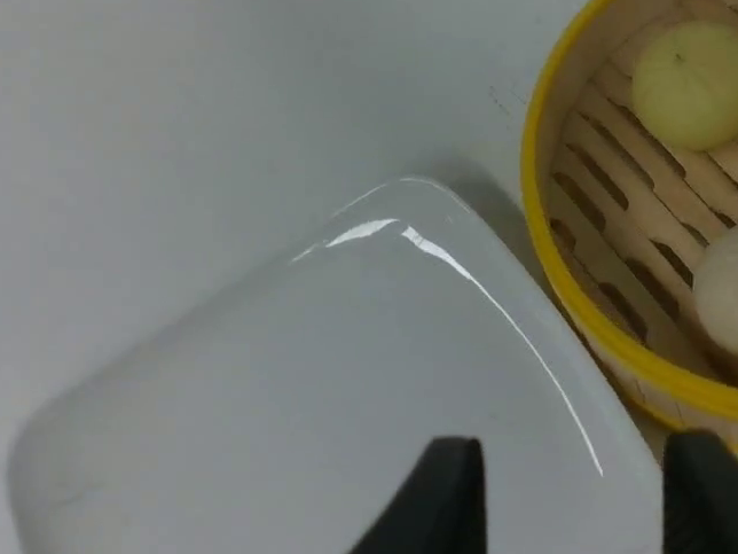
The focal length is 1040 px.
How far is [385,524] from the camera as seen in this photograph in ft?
0.32

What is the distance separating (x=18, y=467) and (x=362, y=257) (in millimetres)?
191

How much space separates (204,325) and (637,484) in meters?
0.24

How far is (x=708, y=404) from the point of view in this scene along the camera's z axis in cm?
35.6

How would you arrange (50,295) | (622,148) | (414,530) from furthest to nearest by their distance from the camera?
(50,295) > (622,148) > (414,530)

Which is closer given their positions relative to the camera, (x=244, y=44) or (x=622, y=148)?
(x=622, y=148)

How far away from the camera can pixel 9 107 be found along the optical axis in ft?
2.20

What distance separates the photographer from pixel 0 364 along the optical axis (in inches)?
22.59

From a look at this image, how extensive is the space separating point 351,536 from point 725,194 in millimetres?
216

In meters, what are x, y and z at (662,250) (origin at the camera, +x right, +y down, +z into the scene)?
(0.123, -0.011, 0.426)

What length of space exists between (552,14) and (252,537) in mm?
305

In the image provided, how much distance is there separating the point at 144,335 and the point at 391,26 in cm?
21.4

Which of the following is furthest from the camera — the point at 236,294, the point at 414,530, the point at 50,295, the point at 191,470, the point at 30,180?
the point at 30,180

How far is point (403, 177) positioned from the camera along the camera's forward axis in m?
0.53

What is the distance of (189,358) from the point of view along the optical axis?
0.53 meters

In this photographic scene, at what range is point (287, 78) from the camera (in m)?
0.60

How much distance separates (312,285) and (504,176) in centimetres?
10.9

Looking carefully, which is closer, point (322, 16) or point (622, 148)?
point (622, 148)

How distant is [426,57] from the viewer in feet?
1.86

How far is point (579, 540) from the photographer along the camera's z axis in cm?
40.9

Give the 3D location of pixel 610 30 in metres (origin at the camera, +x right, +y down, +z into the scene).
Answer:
(0.108, -0.112, 0.457)

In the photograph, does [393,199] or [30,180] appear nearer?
[393,199]

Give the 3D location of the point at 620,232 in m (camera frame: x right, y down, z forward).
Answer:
(0.107, -0.019, 0.435)
